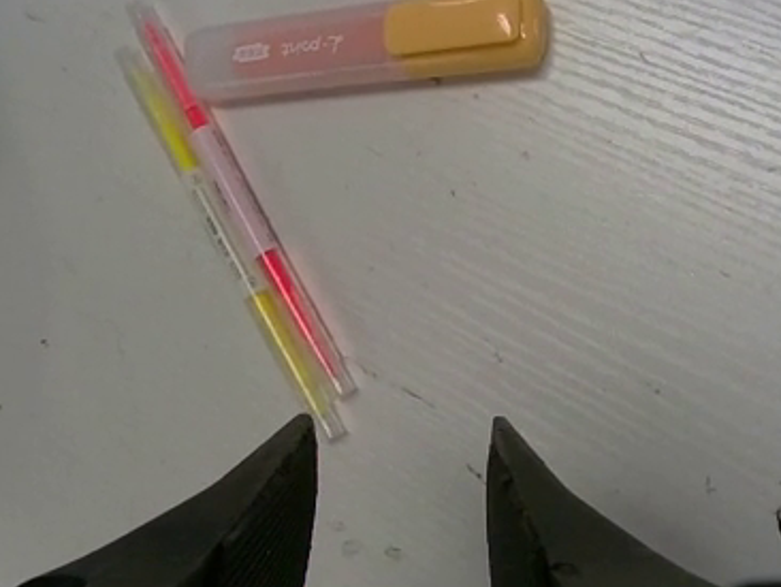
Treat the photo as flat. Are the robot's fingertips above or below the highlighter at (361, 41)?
below

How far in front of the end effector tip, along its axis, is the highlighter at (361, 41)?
about 0.145 m

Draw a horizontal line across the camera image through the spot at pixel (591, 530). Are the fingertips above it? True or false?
true

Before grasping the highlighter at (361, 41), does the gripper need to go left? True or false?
true

